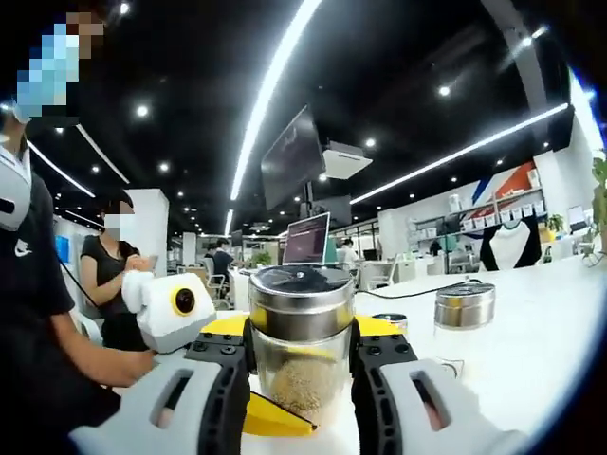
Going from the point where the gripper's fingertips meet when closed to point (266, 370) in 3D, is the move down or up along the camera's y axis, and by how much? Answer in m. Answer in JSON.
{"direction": "down", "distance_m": 0.020}

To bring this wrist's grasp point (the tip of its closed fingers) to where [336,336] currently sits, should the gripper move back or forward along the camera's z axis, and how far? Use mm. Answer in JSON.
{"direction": "back", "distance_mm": 43}

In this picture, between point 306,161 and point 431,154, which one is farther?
point 431,154

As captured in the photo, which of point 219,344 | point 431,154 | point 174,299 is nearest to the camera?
point 219,344

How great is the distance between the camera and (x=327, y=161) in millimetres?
3246

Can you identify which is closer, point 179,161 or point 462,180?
point 179,161

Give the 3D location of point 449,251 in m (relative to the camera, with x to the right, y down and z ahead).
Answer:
(2.692, 0.449, 2.913)

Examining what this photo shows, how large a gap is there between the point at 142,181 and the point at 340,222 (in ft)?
16.395

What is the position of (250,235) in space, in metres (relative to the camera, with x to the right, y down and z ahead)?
(-1.662, 0.277, 6.438)

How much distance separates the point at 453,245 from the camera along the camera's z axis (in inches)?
113.07

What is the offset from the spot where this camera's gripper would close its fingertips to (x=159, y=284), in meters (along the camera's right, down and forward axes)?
(-0.127, -0.008, 0.002)

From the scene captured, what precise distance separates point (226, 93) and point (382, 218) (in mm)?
5007

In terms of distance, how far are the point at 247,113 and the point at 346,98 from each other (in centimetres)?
143.7

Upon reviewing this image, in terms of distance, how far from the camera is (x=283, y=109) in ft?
8.397

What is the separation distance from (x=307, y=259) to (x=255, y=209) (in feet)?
16.783

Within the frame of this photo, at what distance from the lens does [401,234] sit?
5177mm

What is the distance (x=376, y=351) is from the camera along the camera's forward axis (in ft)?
0.219

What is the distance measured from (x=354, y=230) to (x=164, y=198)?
5.538 metres

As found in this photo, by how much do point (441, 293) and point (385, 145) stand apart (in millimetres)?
3908

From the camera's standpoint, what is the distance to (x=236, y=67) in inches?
66.43

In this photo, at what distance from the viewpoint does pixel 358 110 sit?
2547 mm

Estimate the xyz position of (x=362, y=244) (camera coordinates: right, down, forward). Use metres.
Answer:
(1.809, 0.502, 5.722)

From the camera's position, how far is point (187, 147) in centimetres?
305.8

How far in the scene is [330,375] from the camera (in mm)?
82

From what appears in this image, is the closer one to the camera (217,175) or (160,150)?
(160,150)

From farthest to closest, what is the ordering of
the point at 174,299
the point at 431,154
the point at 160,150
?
the point at 431,154
the point at 160,150
the point at 174,299

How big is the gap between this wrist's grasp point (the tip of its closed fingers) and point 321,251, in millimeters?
705
